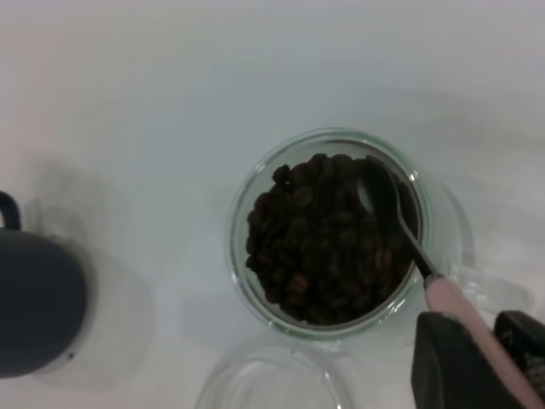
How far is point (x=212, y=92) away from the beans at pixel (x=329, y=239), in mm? 164 millimeters
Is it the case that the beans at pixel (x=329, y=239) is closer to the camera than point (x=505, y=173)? yep
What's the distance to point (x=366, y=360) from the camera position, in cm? 26.6 centimeters
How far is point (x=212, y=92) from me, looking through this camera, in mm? 345 millimeters
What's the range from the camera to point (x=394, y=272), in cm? 21.8 centimeters
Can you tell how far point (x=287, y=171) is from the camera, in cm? 23.1 centimeters
